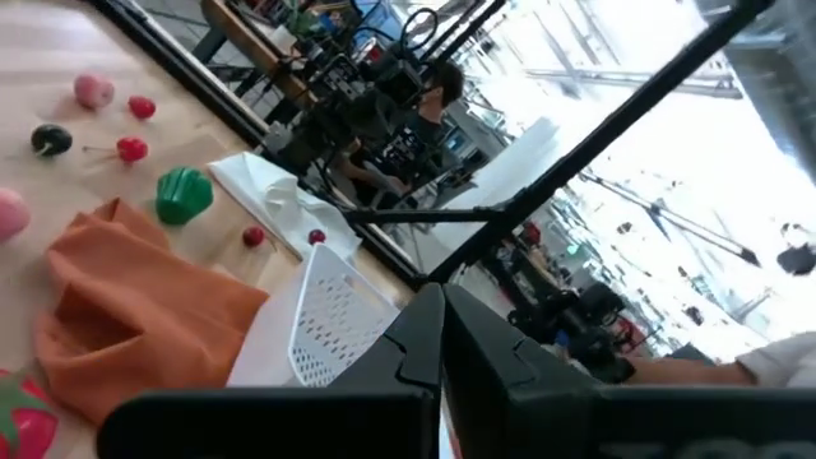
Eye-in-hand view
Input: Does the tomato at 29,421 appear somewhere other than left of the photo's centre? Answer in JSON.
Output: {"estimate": "no"}
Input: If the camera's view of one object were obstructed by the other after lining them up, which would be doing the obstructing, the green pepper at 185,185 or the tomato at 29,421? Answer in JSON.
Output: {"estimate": "the tomato"}
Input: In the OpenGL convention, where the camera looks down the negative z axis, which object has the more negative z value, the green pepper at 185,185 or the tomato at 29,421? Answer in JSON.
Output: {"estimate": "the green pepper"}
